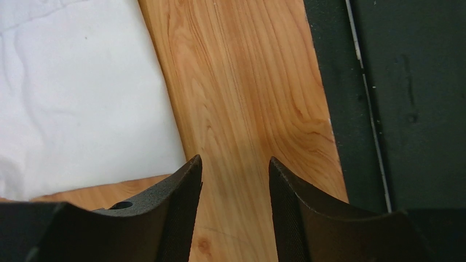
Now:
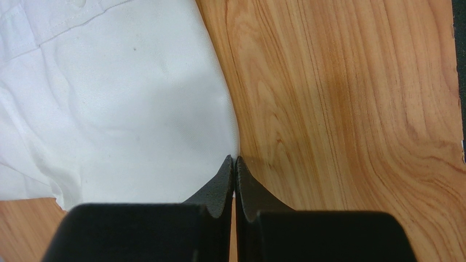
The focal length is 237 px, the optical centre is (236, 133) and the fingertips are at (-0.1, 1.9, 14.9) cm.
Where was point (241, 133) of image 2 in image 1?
[179, 122]
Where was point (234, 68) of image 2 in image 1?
[174, 68]
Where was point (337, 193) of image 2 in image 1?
[254, 168]
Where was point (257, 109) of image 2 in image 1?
[192, 101]
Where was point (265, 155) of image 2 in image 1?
[198, 140]
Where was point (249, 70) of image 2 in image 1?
[185, 70]
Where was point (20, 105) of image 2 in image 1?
out of view
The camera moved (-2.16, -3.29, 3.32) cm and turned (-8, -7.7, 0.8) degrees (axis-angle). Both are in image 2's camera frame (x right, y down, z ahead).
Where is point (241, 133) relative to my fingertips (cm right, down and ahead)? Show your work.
In image 1: (179, 122)
Lens distortion: small
Corrected for the turn = (179, 122) rotated by (8, 7.7, -0.8) degrees = (211, 90)
Disparity in y = 90 - 133 = -43 px
Pixels from centre = 90 - 133 = -43 px
Depth = (focal length * move down - pixels from centre * move ahead) / disparity = (237 * (-3.29) - (-43) * 3.32) / (-43) = (-779.73 - (-142.76)) / (-43) = -636.97 / (-43) = 14.8 cm
Right of the camera = (x - centre x) * depth / focal length = (241 - 236) * 14.8 / 237 = 0.3 cm
Down from the camera = (y - centre y) * depth / focal length = (133 - 133) * 14.8 / 237 = 0.0 cm
From the fingertips = (right, down, depth) - fingertips = (0.3, 0.0, 14.8) - (-0.1, 1.9, 14.9) = (0.4, -1.9, -0.1) cm
If I closed now, would that point be between the fingertips? maybe
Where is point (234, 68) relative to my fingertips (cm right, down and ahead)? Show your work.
In image 1: (174, 68)
Lens distortion: small
Corrected for the turn = (174, 68) rotated by (8, 7.7, -0.8) degrees = (204, 34)
Disparity in y = 34 - 68 = -34 px
Pixels from centre = 34 - 133 = -99 px
Depth = (focal length * move down - pixels from centre * move ahead) / disparity = (237 * (-3.29) - (-99) * 3.32) / (-34) = (-779.73 - (-328.68)) / (-34) = -451.05 / (-34) = 13.3 cm
Right of the camera = (x - centre x) * depth / focal length = (234 - 236) * 13.3 / 237 = -0.1 cm
Down from the camera = (y - centre y) * depth / focal length = (68 - 133) * 13.3 / 237 = -3.6 cm
From the fingertips = (right, down, depth) - fingertips = (-0.1, -3.6, 13.3) - (-0.1, 1.9, 14.9) = (0.0, -5.5, -1.6) cm
If I closed now, would that point be between the fingertips? no
